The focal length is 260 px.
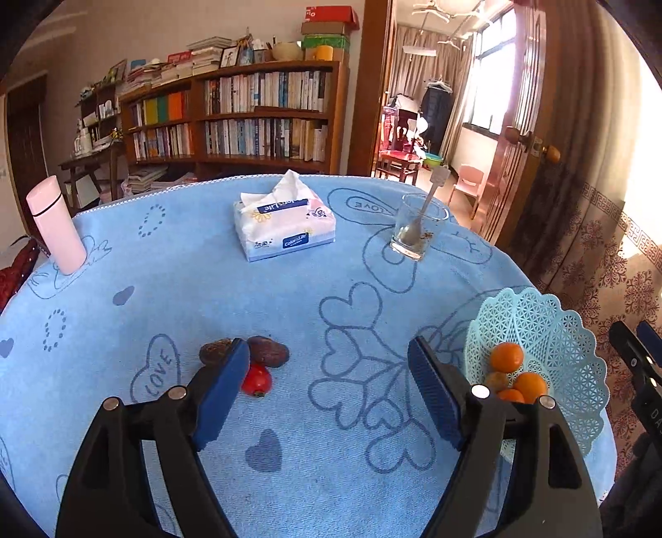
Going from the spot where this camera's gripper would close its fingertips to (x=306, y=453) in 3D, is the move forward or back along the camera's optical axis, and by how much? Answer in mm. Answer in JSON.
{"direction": "forward", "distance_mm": 32}

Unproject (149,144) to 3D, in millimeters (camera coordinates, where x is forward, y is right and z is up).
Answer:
(1310, -1273, 914)

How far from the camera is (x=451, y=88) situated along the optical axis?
3.199m

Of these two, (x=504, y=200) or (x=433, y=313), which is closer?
(x=433, y=313)

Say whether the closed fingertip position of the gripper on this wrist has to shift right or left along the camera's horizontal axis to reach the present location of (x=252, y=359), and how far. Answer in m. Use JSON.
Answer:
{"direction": "left", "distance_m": 0.063}

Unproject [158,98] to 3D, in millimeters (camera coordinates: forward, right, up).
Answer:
(1106, -1133, 1160)

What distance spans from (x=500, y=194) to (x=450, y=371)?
1.085m

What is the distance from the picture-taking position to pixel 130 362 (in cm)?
18.8

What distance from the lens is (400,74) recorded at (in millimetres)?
3539

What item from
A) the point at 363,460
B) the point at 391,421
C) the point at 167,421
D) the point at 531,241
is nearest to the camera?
the point at 167,421

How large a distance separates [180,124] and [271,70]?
0.705 m

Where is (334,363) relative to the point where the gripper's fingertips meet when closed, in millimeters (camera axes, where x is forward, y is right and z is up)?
(95, 6, -49)

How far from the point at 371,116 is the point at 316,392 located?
131.7 centimetres

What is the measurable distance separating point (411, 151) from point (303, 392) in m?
3.179

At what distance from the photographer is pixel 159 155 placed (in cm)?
135.2

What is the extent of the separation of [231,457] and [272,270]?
8.43 inches

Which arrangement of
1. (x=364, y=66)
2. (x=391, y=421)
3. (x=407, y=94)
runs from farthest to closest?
(x=407, y=94), (x=364, y=66), (x=391, y=421)

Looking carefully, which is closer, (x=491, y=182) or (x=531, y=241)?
(x=531, y=241)

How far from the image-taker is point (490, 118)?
2.456 metres

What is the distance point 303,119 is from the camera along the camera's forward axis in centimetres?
105.7

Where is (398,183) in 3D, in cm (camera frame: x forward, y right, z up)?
(50.9, 15.1, 19.2)

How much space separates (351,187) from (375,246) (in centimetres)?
15.9

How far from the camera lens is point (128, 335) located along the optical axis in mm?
208

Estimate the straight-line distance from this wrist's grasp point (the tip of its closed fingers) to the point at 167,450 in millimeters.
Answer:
96

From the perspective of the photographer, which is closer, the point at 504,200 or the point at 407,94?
the point at 504,200

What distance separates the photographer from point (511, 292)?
235 mm

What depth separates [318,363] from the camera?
225 mm
